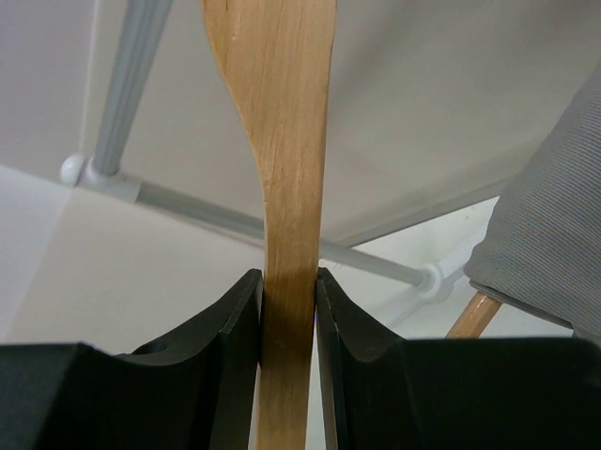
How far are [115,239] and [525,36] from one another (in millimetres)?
801

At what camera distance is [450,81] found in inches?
15.39

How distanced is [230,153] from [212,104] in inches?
4.28

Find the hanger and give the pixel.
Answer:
[286,169]

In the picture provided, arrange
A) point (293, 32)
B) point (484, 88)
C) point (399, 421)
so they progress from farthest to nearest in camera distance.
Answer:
point (484, 88) > point (293, 32) > point (399, 421)

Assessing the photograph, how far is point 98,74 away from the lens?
1.467 ft

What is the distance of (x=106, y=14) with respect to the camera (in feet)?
1.207

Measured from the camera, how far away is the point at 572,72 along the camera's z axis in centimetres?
35.6

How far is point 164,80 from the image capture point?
0.459 m

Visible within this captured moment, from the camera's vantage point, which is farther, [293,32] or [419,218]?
[419,218]

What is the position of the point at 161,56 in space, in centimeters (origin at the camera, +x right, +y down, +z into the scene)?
(-16.4, -19.8, 42.6)

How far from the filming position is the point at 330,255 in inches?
17.84

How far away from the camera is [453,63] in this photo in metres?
0.370

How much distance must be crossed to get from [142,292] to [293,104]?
0.800 m

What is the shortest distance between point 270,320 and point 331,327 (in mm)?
44

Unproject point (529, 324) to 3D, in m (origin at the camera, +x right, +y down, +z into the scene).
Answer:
(0.267, 0.114, 0.432)

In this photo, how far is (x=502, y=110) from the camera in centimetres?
41.5

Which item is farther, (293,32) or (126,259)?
(126,259)
